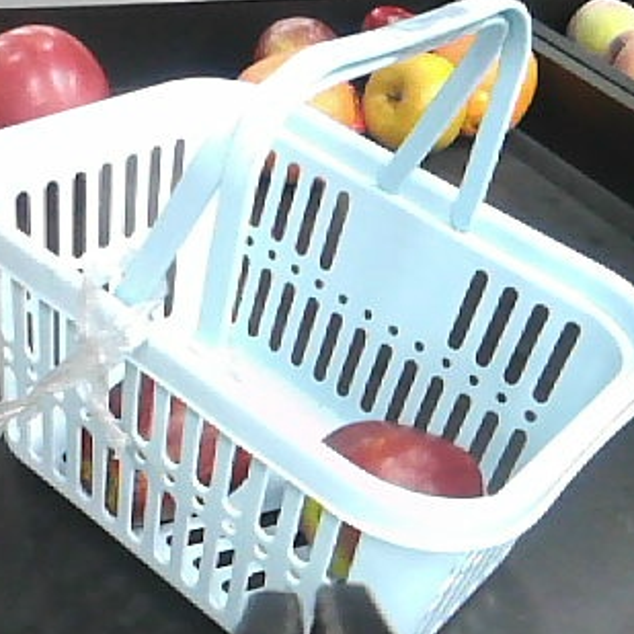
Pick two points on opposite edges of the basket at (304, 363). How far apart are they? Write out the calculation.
Physical span ≈ 28.5 cm
Edge pixels: (9, 447), (617, 275)
Apparent span = sqrt((617 - 9)^2 + (447 - 275)^2) = 632 px
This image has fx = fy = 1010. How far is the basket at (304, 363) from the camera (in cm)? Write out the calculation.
Depth = focal length * physical span / apparent span = 1010 * 28.5 / 632 = 45.5 cm
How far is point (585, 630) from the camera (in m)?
0.492
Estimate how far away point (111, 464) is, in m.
0.443
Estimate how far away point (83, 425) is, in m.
0.429
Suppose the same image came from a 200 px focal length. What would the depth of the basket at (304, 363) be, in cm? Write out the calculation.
Depth = focal length * physical span / apparent span = 200 * 28.5 / 632 = 9.0 cm
